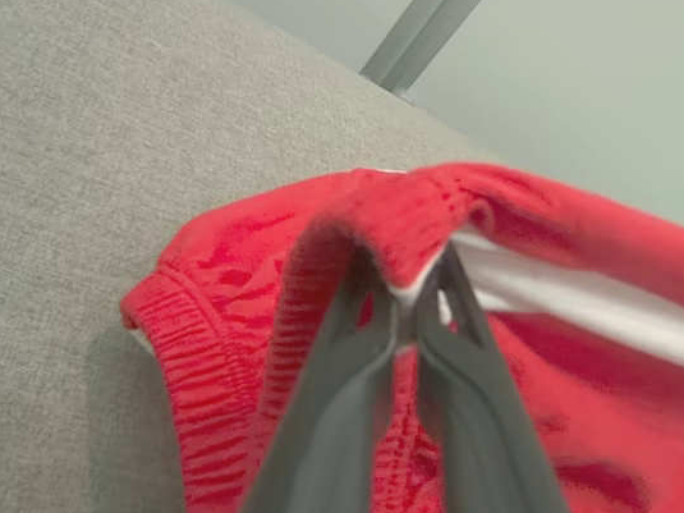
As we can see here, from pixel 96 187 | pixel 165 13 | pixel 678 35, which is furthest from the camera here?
pixel 678 35

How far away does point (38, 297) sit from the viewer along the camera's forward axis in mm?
184

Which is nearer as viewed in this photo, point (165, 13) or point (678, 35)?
point (165, 13)

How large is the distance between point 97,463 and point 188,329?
4.0 cm

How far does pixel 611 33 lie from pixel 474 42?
17.0cm

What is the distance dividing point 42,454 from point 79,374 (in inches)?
0.93

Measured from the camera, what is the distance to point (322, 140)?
0.32m

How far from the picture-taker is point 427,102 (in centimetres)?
79.6

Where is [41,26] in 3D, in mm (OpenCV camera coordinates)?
(-122, -94, 255)

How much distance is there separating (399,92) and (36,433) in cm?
68.4

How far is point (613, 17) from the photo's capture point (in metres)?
0.72

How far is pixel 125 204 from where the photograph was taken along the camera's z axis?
22.1 cm

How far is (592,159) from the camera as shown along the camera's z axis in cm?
86.6

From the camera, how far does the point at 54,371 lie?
174mm

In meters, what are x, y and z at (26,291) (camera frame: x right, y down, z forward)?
(-0.089, 0.009, 0.182)

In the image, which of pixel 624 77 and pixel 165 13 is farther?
pixel 624 77

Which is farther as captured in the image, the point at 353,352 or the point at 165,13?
the point at 165,13

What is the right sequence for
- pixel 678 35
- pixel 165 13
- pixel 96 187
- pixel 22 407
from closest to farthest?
pixel 22 407
pixel 96 187
pixel 165 13
pixel 678 35

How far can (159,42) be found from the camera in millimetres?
296

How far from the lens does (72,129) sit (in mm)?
228

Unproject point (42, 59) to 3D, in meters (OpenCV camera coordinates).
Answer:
(-0.115, -0.076, 0.243)

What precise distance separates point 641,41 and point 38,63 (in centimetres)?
72.5

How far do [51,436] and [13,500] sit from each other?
0.056 ft
